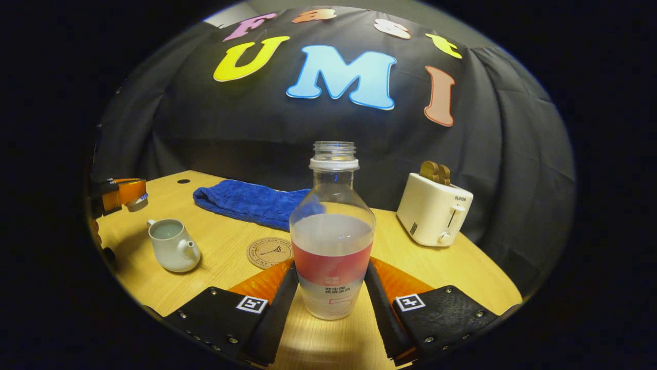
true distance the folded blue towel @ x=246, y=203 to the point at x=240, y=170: 10 inches.
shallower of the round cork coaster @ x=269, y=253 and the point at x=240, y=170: The round cork coaster @ x=269, y=253.
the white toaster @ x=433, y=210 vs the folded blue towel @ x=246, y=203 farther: The folded blue towel.
